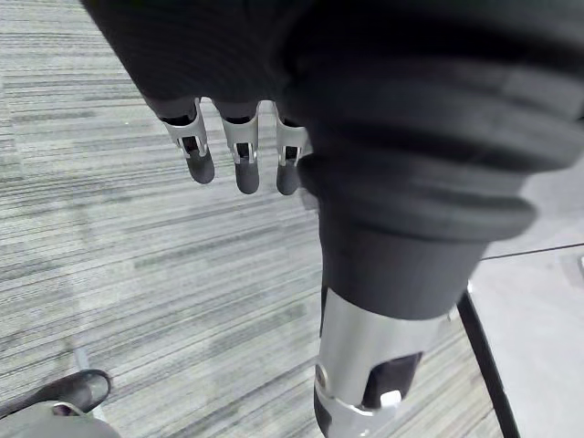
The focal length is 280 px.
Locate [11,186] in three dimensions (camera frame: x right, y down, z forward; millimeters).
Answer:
(-506, -69, 479)

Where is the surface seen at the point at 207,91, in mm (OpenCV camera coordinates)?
(-27, -39, 81)

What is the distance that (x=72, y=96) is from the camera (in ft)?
1.789

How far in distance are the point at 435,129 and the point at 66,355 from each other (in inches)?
25.24

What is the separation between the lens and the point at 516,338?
2.764 ft

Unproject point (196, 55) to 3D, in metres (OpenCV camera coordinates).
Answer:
(-0.025, -0.041, 0.067)

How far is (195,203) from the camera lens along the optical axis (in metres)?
0.604

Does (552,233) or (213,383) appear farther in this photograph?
(552,233)

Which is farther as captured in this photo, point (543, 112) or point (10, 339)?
point (10, 339)

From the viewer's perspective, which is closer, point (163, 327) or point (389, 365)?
point (389, 365)

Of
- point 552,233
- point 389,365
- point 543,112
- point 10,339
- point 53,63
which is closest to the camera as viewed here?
point 543,112

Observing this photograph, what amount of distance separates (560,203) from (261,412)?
2.785 feet

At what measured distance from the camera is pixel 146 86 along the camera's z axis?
84mm

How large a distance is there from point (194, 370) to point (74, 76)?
25.02 inches

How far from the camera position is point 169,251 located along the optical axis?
0.564 meters

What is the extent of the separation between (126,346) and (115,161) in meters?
0.358

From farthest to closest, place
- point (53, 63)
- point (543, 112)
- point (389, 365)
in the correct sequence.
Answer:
point (53, 63) → point (389, 365) → point (543, 112)

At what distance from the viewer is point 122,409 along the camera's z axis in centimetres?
48.5

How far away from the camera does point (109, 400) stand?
0.480m

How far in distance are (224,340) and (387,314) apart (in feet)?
1.921

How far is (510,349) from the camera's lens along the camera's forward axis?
0.870 m

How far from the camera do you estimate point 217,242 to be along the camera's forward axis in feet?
1.995

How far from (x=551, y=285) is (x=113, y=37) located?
0.991 m
